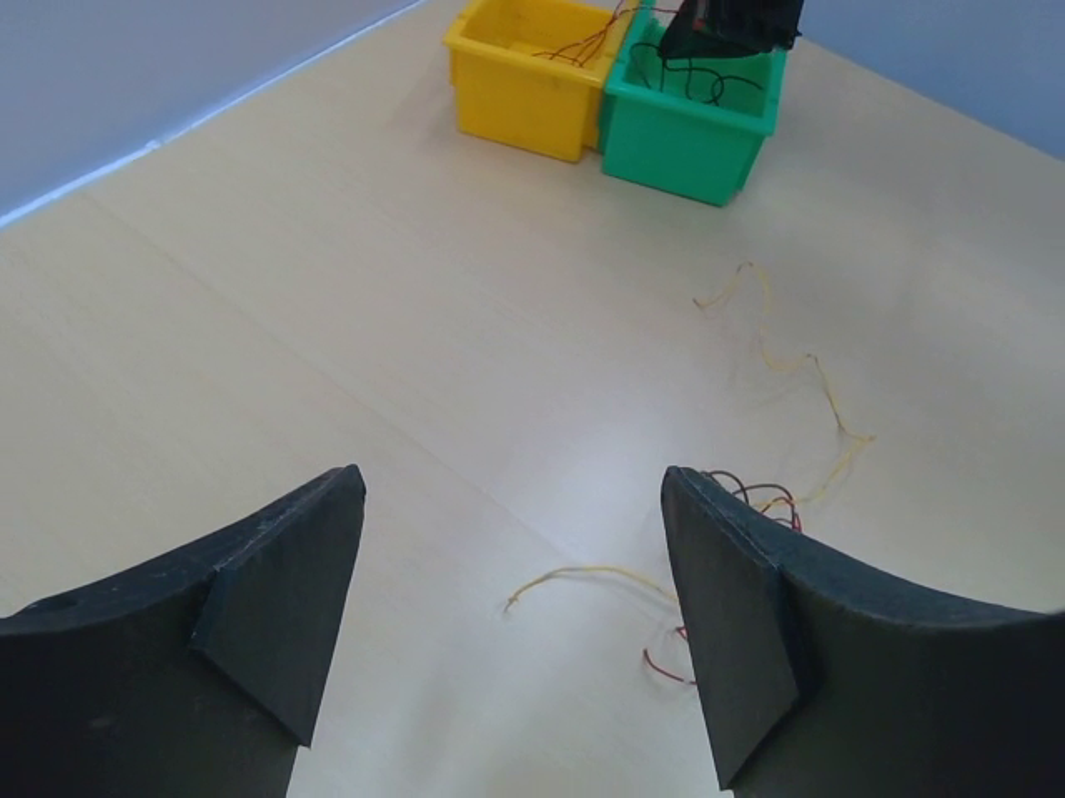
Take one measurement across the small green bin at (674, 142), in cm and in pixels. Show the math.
True span ≈ 11.5 cm
Opposite edges: (608, 85), (766, 135)
Apparent span = √((766 - 608)² + (135 - 85)²) = 166 px
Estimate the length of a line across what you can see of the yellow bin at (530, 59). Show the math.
True span ≈ 11.8 cm
Opposite edges: (444, 39), (605, 81)
Apparent span = √((605 - 444)² + (81 - 39)²) = 166 px
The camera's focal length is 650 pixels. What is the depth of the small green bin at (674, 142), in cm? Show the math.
Depth = focal length · true span / apparent span = 650 · 11.5 / 166 = 45.0 cm
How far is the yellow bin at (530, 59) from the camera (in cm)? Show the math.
Depth = focal length · true span / apparent span = 650 · 11.8 / 166 = 46.2 cm
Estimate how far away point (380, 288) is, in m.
0.432
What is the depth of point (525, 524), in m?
0.357
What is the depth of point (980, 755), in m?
0.050
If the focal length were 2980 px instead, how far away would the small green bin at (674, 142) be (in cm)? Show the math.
Depth = focal length · true span / apparent span = 2980 · 11.5 / 166 = 206.4 cm
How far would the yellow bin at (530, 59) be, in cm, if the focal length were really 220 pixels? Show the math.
Depth = focal length · true span / apparent span = 220 · 11.8 / 166 = 15.6 cm
